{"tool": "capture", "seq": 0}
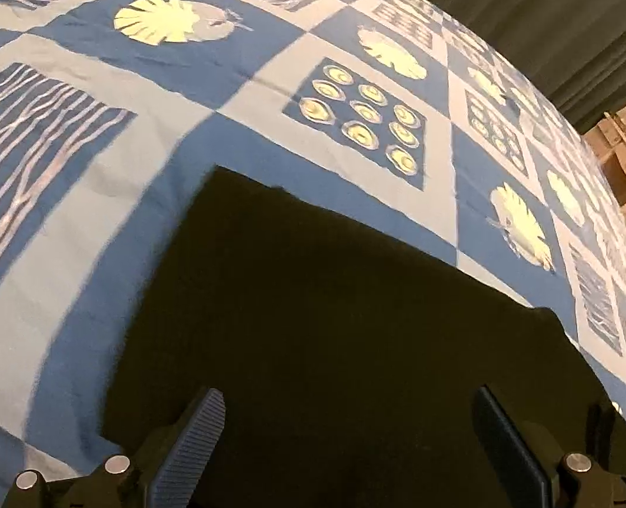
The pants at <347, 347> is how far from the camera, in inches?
From the viewpoint of this photo, the pants at <347, 347> is 6.7 inches away.
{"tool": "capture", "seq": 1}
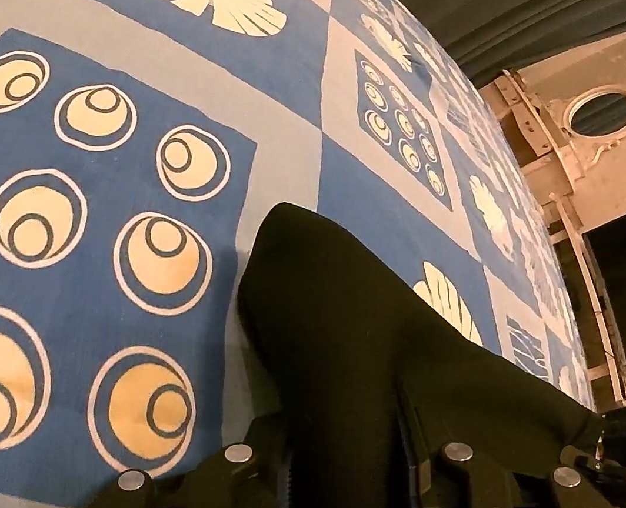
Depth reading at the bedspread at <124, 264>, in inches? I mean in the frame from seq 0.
Along the camera's viewing axis, the bedspread at <124, 264> is 6.4 inches out.
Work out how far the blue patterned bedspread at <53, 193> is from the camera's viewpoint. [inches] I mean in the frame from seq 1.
The distance from the camera to the blue patterned bedspread at <53, 193> is 3.6 inches.
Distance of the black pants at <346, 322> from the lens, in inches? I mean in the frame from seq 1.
The estimated depth of the black pants at <346, 322> from the camera is 4.5 inches.
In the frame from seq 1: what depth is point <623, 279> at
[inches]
Looking through the camera, point <623, 279> is about 52.6 inches away.
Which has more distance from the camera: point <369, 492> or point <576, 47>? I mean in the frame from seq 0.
Of the pair point <576, 47> and point <369, 492>, the one farther out is point <576, 47>.
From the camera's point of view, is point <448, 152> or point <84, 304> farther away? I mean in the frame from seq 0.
Of point <84, 304> and point <448, 152>, the one with the larger depth is point <448, 152>.
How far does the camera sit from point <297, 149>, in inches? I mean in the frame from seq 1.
Point <297, 149> has a depth from the camera of 7.5 inches.
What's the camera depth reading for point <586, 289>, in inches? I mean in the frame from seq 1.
The range from the camera to point <586, 289> is 57.7 inches.
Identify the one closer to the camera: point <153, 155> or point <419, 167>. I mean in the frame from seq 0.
When point <153, 155> and point <419, 167> are compared by distance to the camera, the closer is point <153, 155>.
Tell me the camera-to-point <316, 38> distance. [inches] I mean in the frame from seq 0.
Point <316, 38> appears at a camera distance of 15.8 inches.
